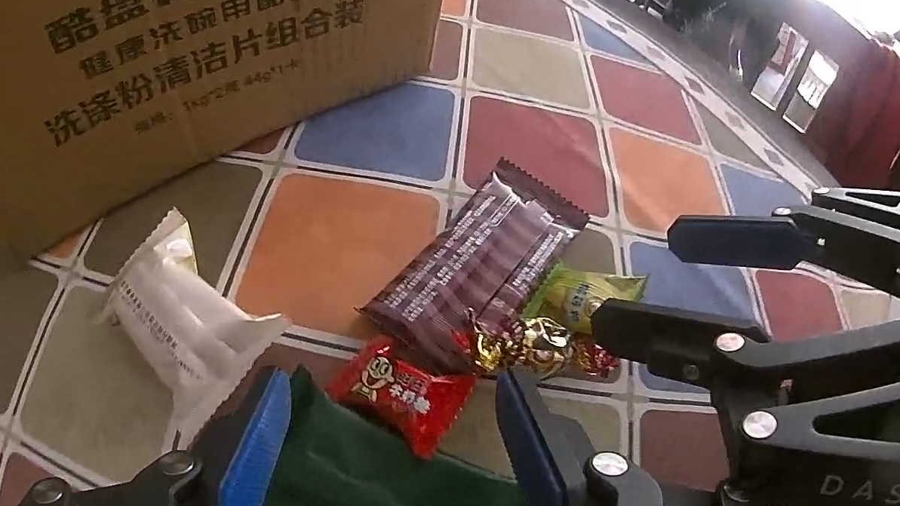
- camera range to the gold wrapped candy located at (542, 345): 136 millimeters.
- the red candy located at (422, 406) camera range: 125 millimeters.
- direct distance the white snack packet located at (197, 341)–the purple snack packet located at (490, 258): 103 millimeters.
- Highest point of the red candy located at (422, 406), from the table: 20 millimeters.
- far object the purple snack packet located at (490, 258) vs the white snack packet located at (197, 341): The purple snack packet.
